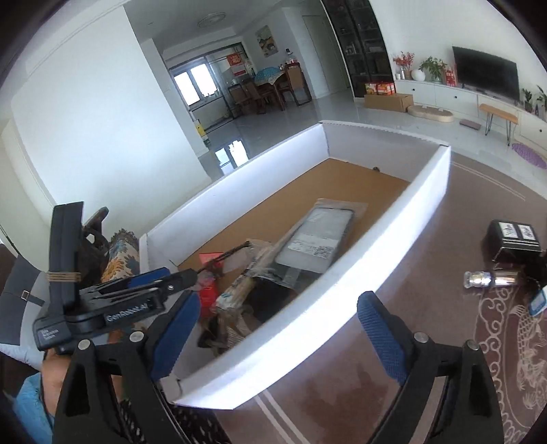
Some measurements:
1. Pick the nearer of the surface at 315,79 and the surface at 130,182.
the surface at 130,182
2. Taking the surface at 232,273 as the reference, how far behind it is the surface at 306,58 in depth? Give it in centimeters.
285 cm
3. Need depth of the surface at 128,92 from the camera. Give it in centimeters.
117 cm
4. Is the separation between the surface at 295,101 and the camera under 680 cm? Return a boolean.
true
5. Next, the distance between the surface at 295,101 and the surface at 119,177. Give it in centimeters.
355 cm
